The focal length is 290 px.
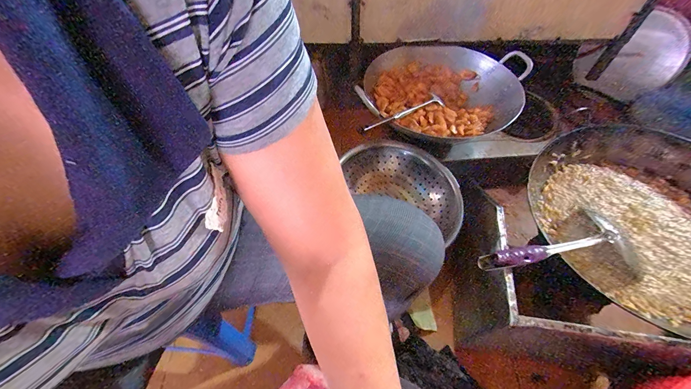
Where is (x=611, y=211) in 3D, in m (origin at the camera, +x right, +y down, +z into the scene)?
(0.613, 0.038, 0.677)

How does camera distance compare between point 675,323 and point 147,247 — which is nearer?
point 147,247

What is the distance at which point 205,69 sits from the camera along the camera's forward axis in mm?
155

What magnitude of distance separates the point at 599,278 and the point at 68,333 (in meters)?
0.785

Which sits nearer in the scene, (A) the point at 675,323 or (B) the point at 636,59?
(A) the point at 675,323

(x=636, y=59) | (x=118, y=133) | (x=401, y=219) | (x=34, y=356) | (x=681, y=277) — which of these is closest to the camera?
(x=118, y=133)

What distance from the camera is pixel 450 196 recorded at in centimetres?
78.0

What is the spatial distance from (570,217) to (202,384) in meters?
0.910

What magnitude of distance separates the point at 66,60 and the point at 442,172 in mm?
763

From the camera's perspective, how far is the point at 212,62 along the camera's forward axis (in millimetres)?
155

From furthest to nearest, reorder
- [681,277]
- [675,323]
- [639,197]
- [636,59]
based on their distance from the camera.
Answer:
[636,59] → [639,197] → [681,277] → [675,323]

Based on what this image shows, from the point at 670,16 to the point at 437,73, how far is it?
69.6cm

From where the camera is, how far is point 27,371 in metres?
0.163

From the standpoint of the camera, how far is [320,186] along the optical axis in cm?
22.4

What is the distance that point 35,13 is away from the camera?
11.4cm

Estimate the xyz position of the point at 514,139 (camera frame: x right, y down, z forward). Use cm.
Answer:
(54.7, -17.8, 95.5)

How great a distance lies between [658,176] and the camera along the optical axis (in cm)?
72.1

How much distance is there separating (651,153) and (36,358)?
1110 millimetres

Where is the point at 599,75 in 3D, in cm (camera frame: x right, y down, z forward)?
(102.0, -48.0, 118.2)

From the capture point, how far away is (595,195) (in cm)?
70.3

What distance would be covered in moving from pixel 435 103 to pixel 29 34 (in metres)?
0.911

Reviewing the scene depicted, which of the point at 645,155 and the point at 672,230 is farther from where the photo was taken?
the point at 645,155

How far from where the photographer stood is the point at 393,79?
3.324ft
